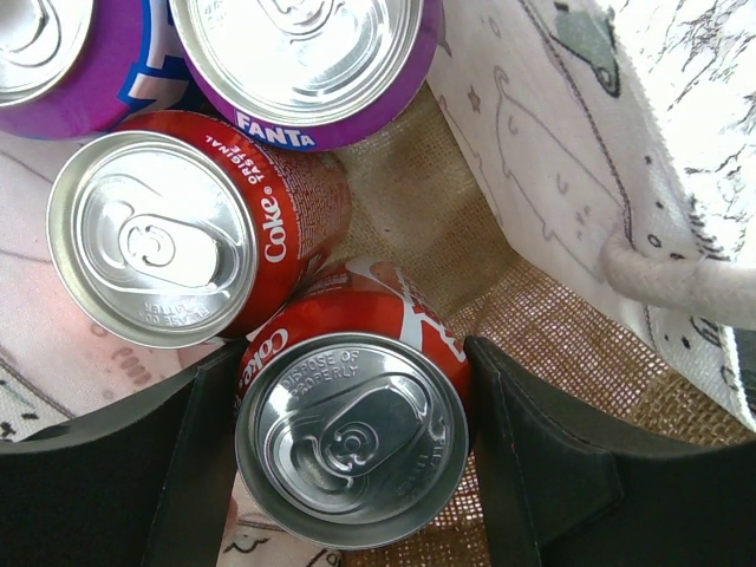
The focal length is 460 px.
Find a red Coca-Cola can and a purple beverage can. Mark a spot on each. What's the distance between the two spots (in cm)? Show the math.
Red Coca-Cola can: at (187, 229), depth ≈ 11.4 cm
Purple beverage can: at (308, 76), depth ≈ 10.5 cm
Difference across the image ≈ 4.6 cm
Depth difference = 11.4 - 10.5 = 0.9 cm
Straight-line distance = √(difference across the image² + depth difference²) = √(4.6² + 0.9²) = 4.7 cm
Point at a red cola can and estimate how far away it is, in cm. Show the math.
Pixel: (352, 386)
Edge pixels: (261, 507), (445, 327)
Apparent span = √((445 - 261)² + (507 - 327)²) = 257 px
Physical span ≈ 6.1 cm
Distance = focal length · physical span / apparent span = 460 · 6.1 / 257 = 10.9 cm
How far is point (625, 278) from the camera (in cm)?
10.3
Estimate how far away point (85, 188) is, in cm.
11.3
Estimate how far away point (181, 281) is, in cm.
11.8
